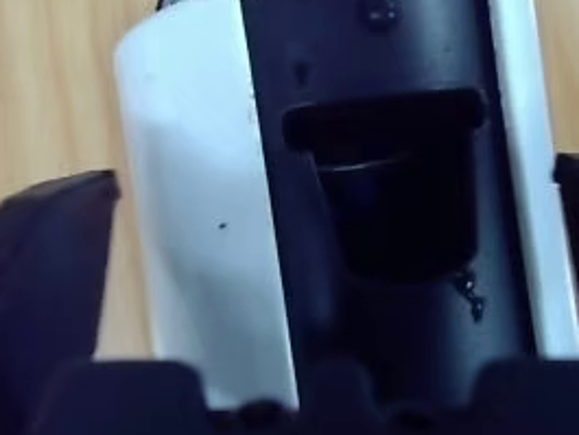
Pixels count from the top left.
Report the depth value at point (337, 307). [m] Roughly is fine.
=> About 0.12 metres.
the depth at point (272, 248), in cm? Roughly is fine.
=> About 12 centimetres.
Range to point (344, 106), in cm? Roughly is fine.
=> About 12 centimetres.
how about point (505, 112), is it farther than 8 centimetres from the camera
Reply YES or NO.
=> YES.
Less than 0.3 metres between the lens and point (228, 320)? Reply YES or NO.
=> YES.
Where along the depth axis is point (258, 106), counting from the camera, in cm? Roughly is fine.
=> About 12 centimetres.
